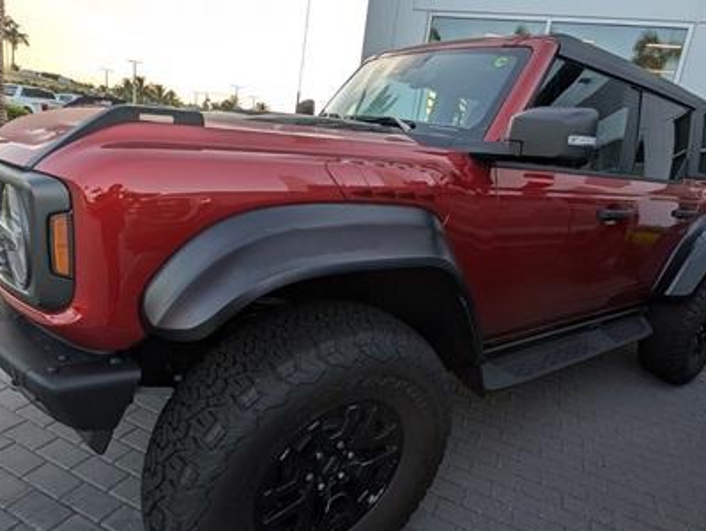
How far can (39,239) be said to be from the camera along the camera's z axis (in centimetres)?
136

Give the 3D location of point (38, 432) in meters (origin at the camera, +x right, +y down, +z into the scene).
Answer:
(-1.46, 0.78, 2.53)

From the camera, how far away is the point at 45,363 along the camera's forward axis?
57.4 inches

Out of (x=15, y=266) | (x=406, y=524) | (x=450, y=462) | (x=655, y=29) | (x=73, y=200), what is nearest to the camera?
(x=73, y=200)

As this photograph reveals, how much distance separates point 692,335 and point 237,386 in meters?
3.37

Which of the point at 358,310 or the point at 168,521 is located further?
the point at 358,310

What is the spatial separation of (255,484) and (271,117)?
1404 mm

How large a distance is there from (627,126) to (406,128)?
4.44ft

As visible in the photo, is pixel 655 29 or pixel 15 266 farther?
pixel 655 29

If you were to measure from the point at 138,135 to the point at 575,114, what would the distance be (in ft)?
4.47

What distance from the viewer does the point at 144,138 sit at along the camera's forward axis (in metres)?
1.36

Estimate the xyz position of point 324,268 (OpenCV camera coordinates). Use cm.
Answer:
(-7, 1, 144)

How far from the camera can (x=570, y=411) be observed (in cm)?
323

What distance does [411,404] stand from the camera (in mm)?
1744

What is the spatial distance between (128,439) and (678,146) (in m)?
3.61

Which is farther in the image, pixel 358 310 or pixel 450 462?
pixel 450 462

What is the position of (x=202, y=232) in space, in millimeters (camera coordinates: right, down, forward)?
(-389, -89, 1379)

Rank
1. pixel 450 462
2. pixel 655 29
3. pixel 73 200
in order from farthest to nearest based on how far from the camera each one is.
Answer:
pixel 655 29 > pixel 450 462 > pixel 73 200

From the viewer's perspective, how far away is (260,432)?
1.42m

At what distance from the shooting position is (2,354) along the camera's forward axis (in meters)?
1.54

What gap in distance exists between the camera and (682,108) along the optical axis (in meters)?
3.06

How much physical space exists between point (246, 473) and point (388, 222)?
83cm

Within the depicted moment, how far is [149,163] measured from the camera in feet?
4.34
